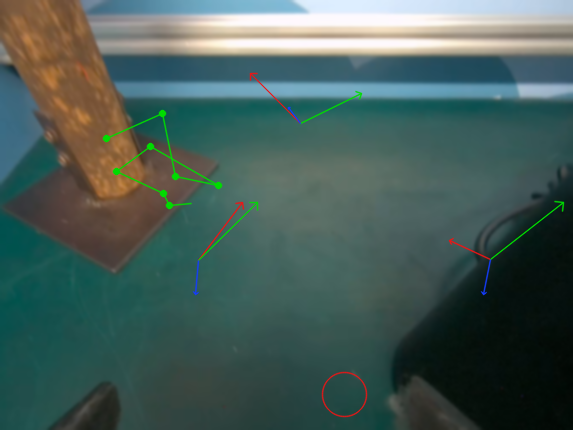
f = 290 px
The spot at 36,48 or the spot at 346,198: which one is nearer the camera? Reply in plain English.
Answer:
Of the spot at 36,48 and the spot at 346,198, the lower depth value goes to the spot at 36,48.
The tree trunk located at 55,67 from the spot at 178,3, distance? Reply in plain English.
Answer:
The direct distance between the tree trunk located at 55,67 and the spot at 178,3 works out to 0.224 m.
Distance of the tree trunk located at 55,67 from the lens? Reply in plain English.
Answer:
In camera coordinates, the tree trunk located at 55,67 has a depth of 0.163 m.
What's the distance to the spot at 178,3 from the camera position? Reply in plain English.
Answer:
In this image, the depth of the spot at 178,3 is roughly 0.327 m.
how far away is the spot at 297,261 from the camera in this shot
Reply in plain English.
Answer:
The spot at 297,261 sits 0.217 m from the camera.
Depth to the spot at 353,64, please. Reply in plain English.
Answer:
The camera's distance to the spot at 353,64 comes out to 0.362 m.
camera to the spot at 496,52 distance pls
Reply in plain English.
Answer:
Relative to the camera, the spot at 496,52 sits at a depth of 0.333 m.
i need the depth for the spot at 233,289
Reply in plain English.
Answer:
Relative to the camera, the spot at 233,289 sits at a depth of 0.201 m.
